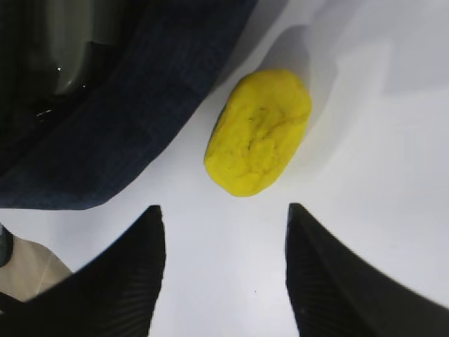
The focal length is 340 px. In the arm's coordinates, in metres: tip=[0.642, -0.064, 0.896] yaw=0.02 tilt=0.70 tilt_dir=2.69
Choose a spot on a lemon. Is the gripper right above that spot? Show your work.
Lemon: at (259, 131)
Spot straight below the gripper: (331, 177)
Gap right in the picture: about -0.028 m
Gap up in the picture: about 0.030 m
Picture right, in the arm's axes = (cos(yaw), sin(yaw)) = (cos(0.02), sin(0.02)) = (1.000, 0.020)
Picture up, in the arm's axes = (-sin(yaw), cos(yaw)) = (-0.020, 1.000)
Move = gap right * picture right + gap up * picture up = -0.028 * (1.000, 0.020) + 0.030 * (-0.020, 1.000) = (-0.029, 0.029) m
Target = tip + move = (0.642, -0.064) + (-0.029, 0.029) = (0.613, -0.035) m
Length of the move = sqrt((-0.029)^2 + 0.029^2) = 0.041 m
Lined up (within 0.02 m)? 0.041 >= 0.02, so no
